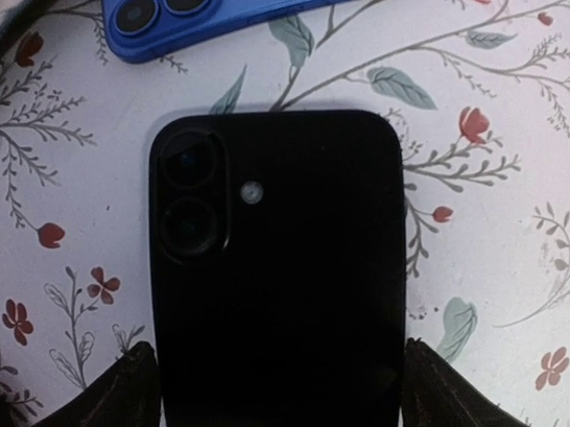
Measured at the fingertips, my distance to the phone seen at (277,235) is 0.04 m.
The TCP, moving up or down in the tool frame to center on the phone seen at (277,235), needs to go 0.03 m up.
